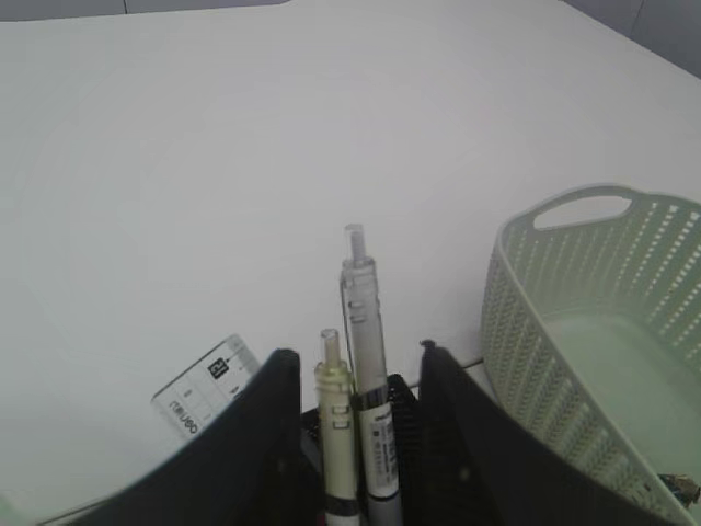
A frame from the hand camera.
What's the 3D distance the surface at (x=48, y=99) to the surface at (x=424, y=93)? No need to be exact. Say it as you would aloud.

thirty-seven centimetres

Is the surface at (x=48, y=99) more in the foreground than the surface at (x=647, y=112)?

yes

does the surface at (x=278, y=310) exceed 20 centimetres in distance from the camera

yes

